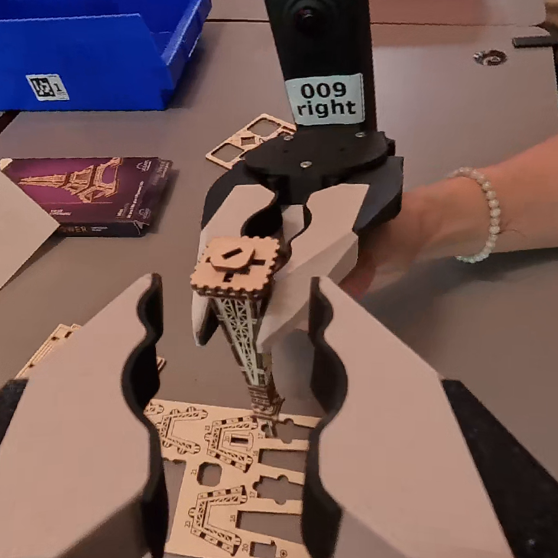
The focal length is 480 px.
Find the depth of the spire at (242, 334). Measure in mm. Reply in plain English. The z-distance from the camera to the spire at (242, 334) is 180mm.
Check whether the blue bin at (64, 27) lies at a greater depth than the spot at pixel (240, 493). Yes.
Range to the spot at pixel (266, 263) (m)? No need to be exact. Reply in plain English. The camera is separated from the spot at pixel (266, 263) by 0.17m.
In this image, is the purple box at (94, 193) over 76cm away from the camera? No.
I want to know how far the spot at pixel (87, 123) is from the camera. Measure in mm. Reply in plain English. The camera is separated from the spot at pixel (87, 123) by 543mm.
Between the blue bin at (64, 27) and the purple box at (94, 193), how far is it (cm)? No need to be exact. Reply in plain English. The purple box at (94, 193) and the blue bin at (64, 27) are 18cm apart.
